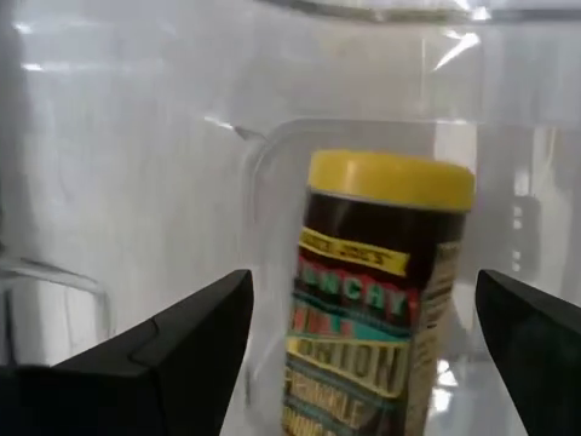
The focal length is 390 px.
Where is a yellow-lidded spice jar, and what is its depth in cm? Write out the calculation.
Position in the image: (380, 291)
Opposite edges: (292, 287), (444, 309)
Size in pixels = √((444 − 292)² + (309 − 287)²) = 154 px
Actual size ≈ 4.1 cm
Depth = focal length × actual size / size in pixels = 390 × 4.1 / 154 = 10.4 cm
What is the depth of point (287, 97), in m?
0.147
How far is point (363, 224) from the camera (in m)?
0.095
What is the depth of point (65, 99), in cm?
15.9
